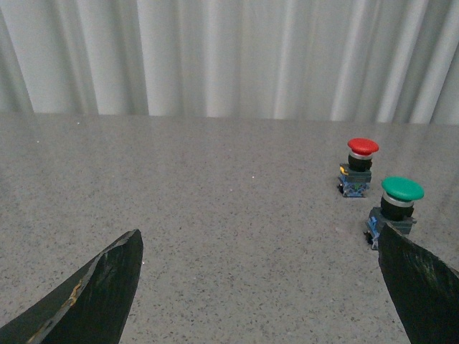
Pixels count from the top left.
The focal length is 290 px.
Q1. I need to know whether the red button at x=358, y=167 is less than 5.4 inches from the hand's fingertips.
A1. no

Q2. Depth of the green button at x=396, y=208 from the viewer? A rough figure will do.
A2. about 11 inches

Q3. Which way is the green button at x=396, y=208 from the fingertips, left or right, and how far? A rough figure will do.
A3. right 6 inches

